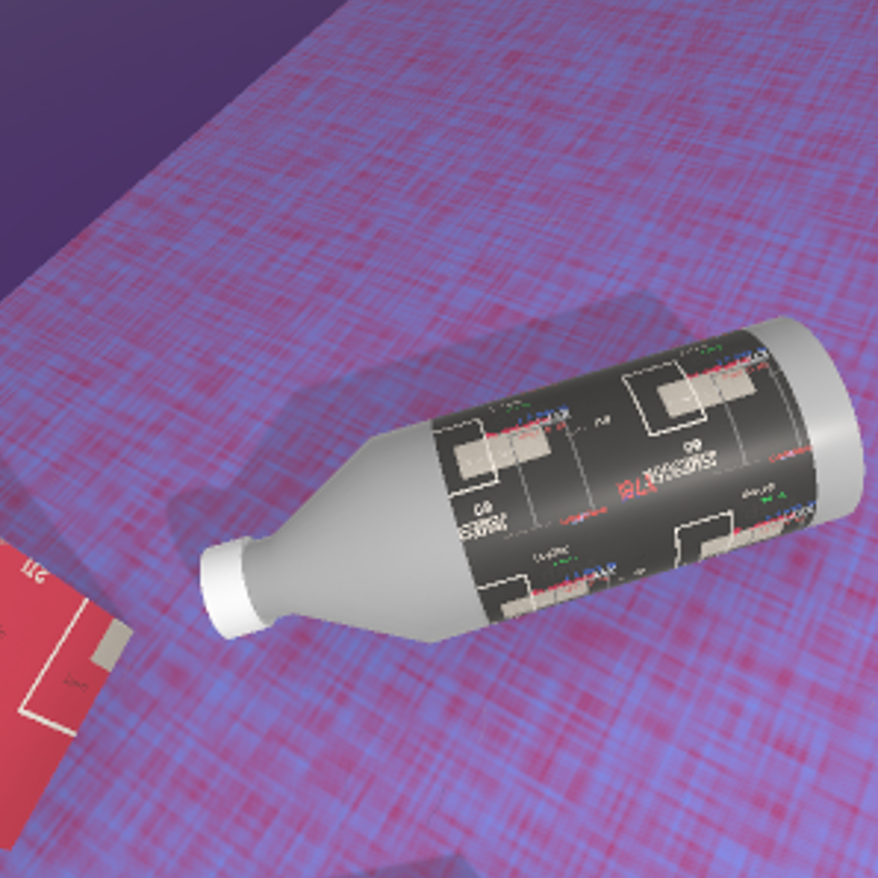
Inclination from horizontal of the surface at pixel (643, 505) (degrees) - 48 degrees
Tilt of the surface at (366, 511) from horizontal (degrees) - 28 degrees
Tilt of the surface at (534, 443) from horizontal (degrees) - 3 degrees
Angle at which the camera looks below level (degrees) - 54 degrees
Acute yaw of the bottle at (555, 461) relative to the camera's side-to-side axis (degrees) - 12 degrees
